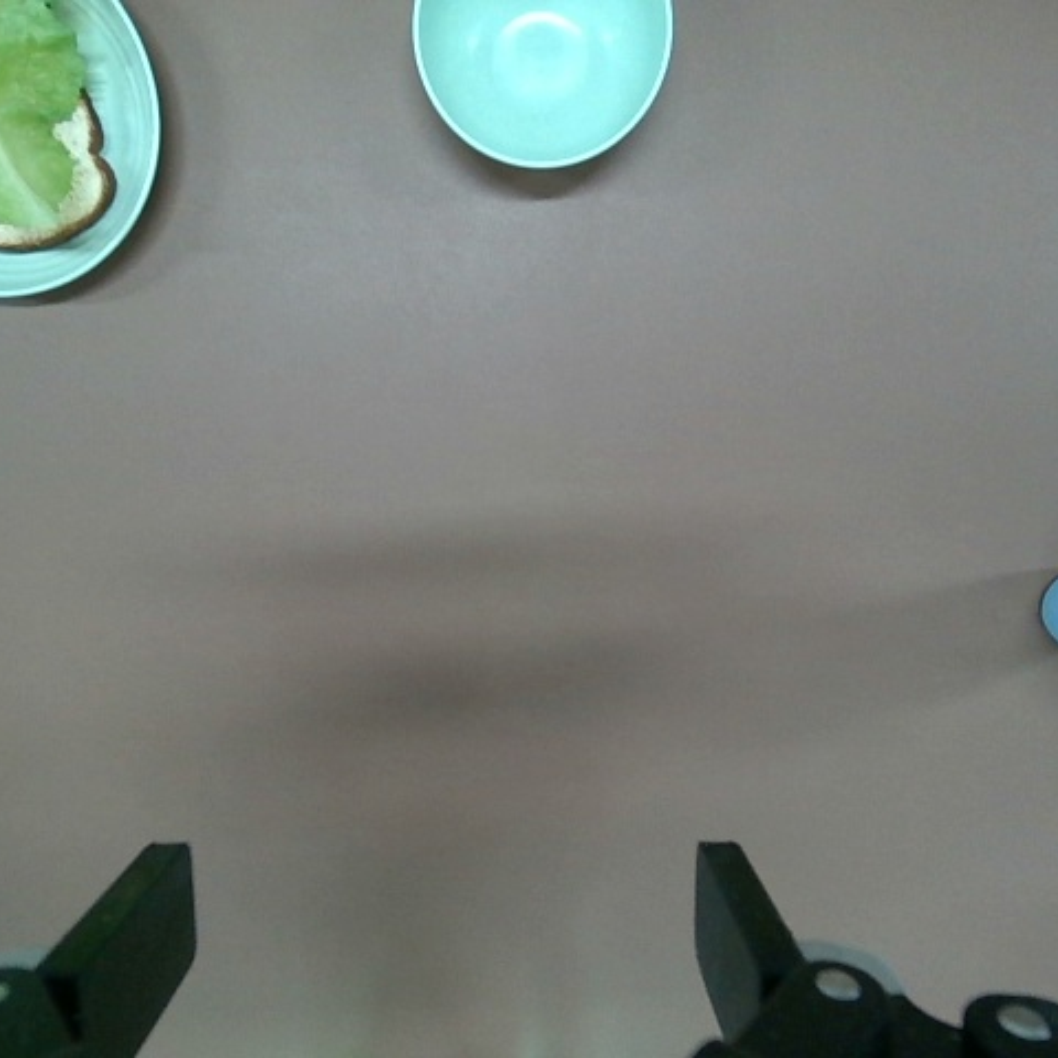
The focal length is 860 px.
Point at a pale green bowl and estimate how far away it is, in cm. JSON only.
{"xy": [541, 82], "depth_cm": 48.3}
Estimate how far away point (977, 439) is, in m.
0.545
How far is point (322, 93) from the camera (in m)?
0.487
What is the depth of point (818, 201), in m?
0.509
